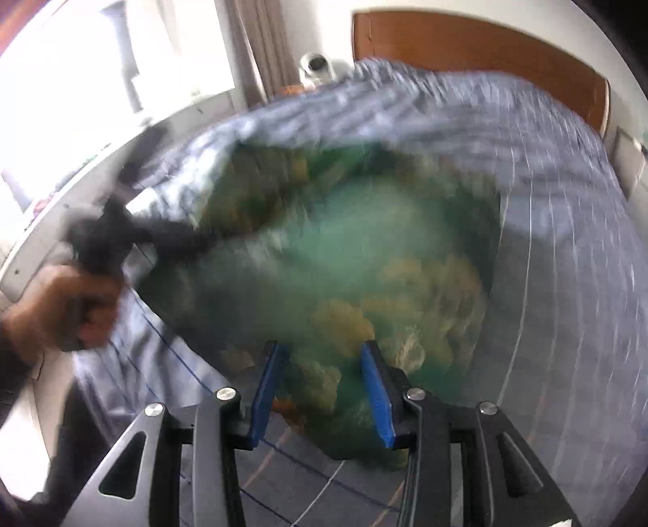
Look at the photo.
(1) Please compute the straight-line distance between the spot at pixel x=363, y=91 and the spot at pixel x=412, y=100.
A) 0.243 metres B) 0.508 metres C) 2.216 metres D) 1.061 metres
Solution: A) 0.243 metres
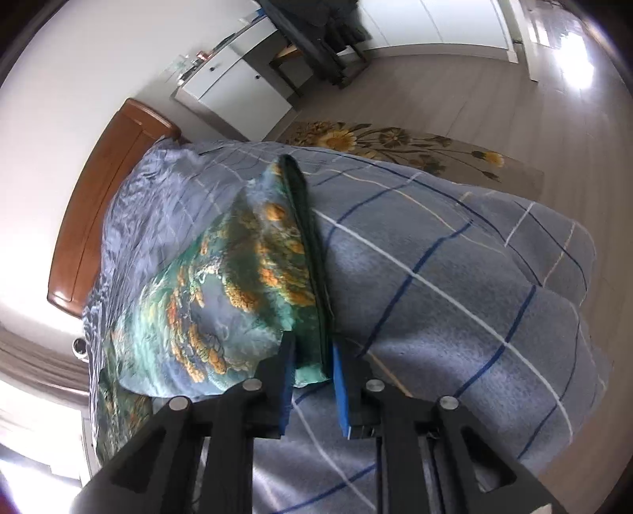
(2) Please compute the straight-line distance between the spot at pixel x=468, y=294 and the spot at pixel x=517, y=292.
A) 0.056 metres B) 0.025 metres
Solution: B) 0.025 metres
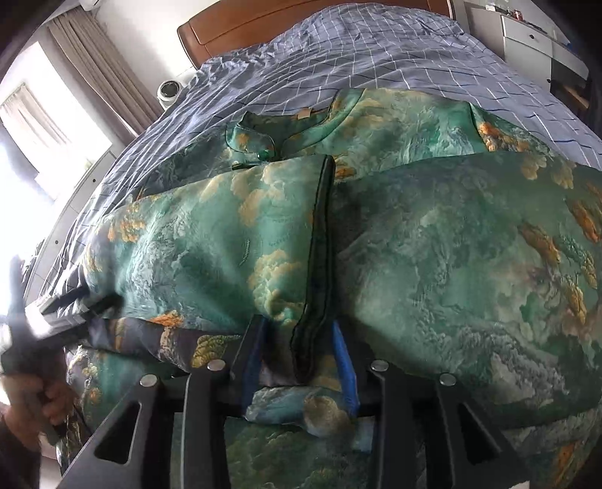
(3) Please compute the straight-line distance between the spot at pixel x=312, y=450 and the spot at pixel x=475, y=303.
A) 0.348 metres B) 0.095 metres C) 0.182 metres
Solution: B) 0.095 metres
